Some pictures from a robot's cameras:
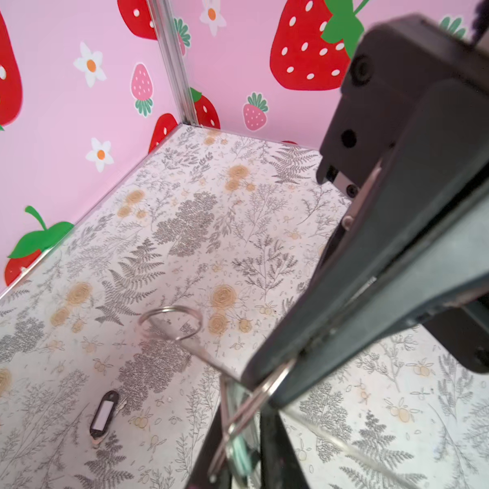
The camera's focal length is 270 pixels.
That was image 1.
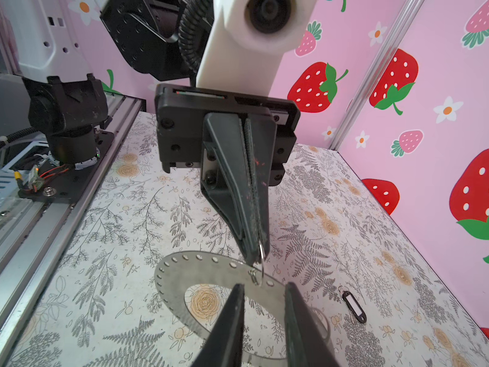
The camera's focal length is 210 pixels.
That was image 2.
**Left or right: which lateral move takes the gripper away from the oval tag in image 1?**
Right

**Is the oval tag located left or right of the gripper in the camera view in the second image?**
Right

